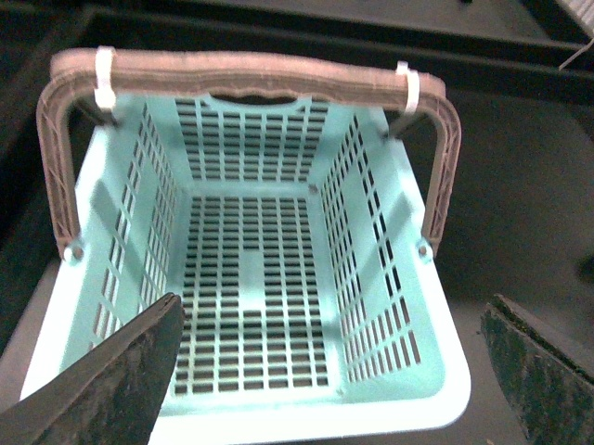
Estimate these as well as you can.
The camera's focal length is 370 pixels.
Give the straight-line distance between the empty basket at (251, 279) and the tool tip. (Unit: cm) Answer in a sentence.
Measured from the fingertips, the empty basket at (251, 279) is 38.6 centimetres away.
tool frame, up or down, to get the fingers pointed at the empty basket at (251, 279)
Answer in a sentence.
In the gripper's own frame, the vertical direction toward the empty basket at (251, 279) is down.
